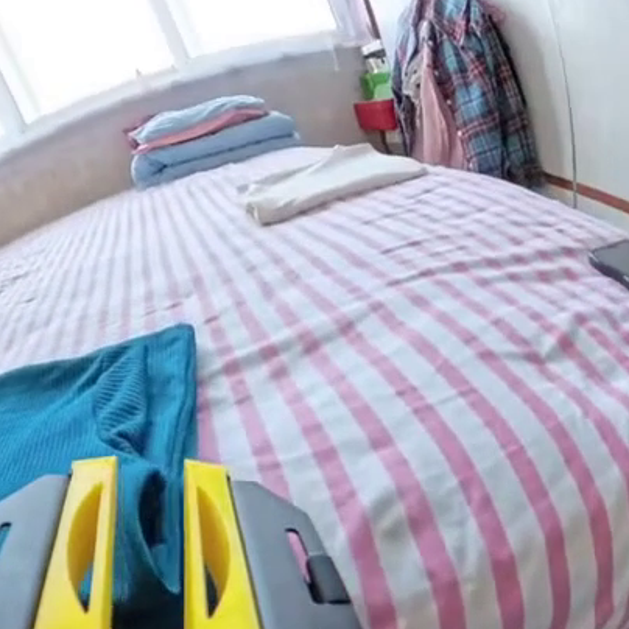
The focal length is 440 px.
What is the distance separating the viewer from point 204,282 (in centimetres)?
62.7

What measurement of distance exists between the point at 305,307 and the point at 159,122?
1.458 m

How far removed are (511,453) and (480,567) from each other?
0.079m

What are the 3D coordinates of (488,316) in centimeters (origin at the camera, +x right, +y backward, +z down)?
(15.6, -40.0, -0.6)

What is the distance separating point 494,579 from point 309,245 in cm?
51.7

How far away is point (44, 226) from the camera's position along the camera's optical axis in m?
1.806

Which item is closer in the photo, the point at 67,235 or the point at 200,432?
the point at 200,432

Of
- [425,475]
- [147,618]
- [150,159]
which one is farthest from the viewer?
[150,159]

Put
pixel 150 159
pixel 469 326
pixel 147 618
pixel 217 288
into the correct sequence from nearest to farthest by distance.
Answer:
pixel 147 618
pixel 469 326
pixel 217 288
pixel 150 159

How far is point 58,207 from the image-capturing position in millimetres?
1925

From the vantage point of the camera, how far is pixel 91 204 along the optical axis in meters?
1.980

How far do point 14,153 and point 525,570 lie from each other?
7.715 ft

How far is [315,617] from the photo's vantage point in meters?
0.067

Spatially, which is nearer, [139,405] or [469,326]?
[139,405]

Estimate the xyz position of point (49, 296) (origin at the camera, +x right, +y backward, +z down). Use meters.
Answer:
(-0.529, -0.801, -0.067)

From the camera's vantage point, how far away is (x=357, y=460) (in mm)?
276

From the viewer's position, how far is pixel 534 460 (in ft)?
0.863

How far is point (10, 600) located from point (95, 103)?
2387 millimetres

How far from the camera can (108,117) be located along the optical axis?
6.271 ft

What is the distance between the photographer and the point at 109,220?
1.349 metres

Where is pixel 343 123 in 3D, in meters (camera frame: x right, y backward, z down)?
(0.197, -2.302, -0.982)

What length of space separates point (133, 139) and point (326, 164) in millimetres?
1207

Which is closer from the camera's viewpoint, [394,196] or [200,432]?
[200,432]
